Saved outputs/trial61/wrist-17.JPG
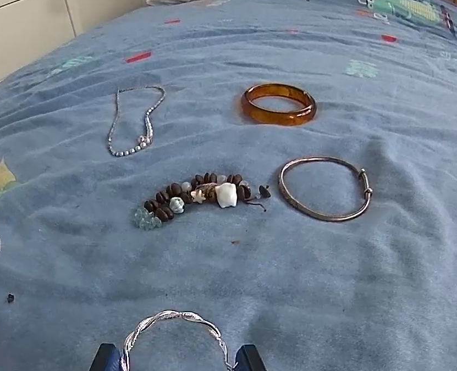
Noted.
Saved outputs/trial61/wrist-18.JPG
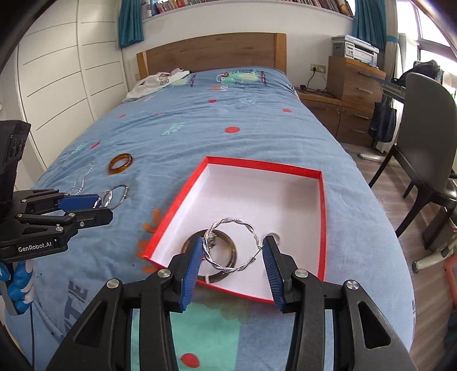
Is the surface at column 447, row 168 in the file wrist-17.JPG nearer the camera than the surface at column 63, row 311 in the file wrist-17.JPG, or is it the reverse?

The surface at column 63, row 311 in the file wrist-17.JPG

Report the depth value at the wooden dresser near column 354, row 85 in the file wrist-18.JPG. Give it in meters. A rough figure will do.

1.03 m

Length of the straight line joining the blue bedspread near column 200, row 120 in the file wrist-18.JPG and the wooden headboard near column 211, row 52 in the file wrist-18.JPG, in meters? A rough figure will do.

1.32 m

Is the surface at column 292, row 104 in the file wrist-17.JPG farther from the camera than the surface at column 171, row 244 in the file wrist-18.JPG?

Yep

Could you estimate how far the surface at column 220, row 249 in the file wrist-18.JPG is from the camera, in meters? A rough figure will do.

0.22 m

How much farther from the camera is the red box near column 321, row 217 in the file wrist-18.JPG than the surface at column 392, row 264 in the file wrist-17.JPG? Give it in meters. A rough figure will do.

0.03 m

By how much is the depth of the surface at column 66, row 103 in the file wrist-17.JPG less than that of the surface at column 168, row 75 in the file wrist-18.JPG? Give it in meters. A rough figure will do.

0.82 m

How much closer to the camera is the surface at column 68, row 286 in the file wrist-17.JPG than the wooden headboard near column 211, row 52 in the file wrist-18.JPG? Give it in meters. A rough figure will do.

1.10 m

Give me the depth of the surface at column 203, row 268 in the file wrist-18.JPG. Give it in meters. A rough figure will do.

0.20 m

